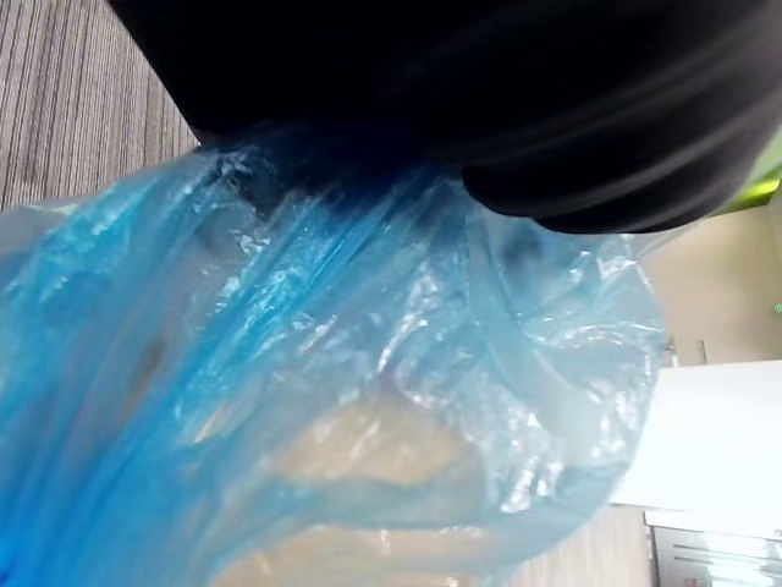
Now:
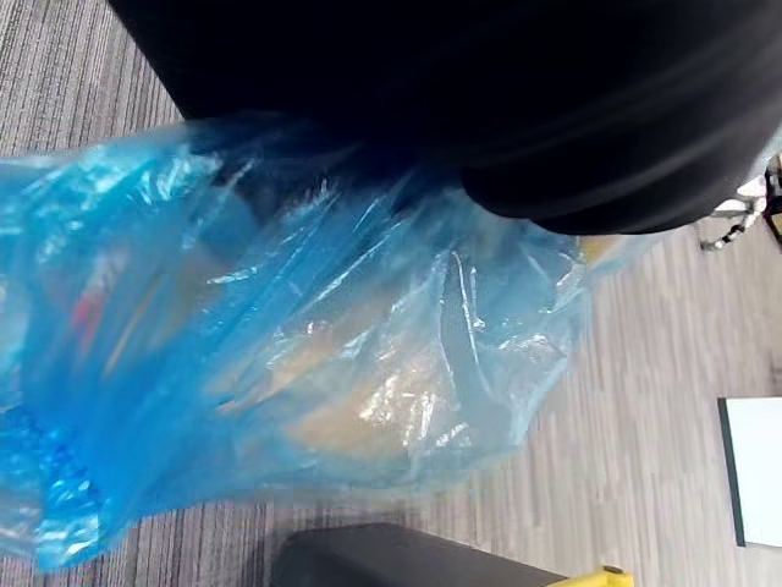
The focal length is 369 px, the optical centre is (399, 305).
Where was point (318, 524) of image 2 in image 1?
out of view
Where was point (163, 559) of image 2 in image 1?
out of view
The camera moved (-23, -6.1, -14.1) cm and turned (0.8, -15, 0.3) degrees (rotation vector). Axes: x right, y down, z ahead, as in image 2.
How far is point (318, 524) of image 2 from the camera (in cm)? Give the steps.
Match in image 1: out of view, so can't triangulate
Depth by eye ≈ 63.1 cm
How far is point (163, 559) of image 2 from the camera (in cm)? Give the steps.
Match in image 1: out of view, so can't triangulate
Depth by eye ≈ 49.3 cm
